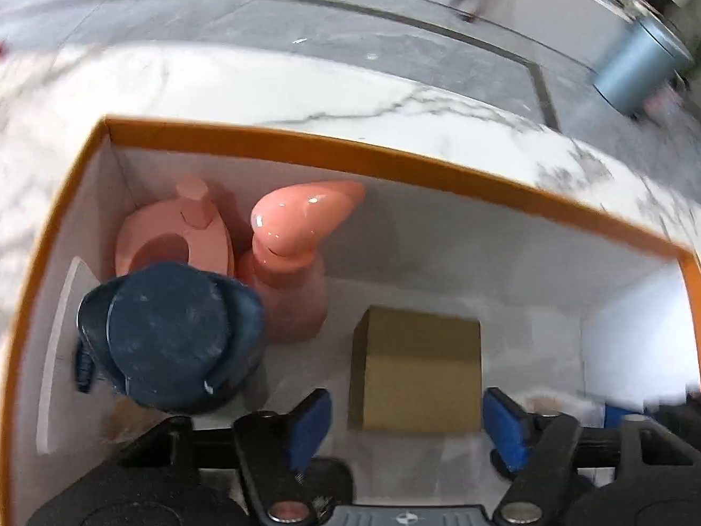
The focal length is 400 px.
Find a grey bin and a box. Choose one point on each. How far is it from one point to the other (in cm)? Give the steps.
Grey bin: at (650, 54), depth ≈ 100.8 cm
Box: at (414, 363), depth ≈ 18.1 cm
Difference in the image plane ≈ 125.7 cm
Depth difference = 100.8 - 18.1 = 82.7 cm
Straight-line distance = sqrt(difference in the image plane^2 + depth difference^2) = sqrt(125.7^2 + 82.7^2) = 150.5 cm
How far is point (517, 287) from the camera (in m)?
0.240
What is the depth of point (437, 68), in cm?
96.7
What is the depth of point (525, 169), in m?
0.324
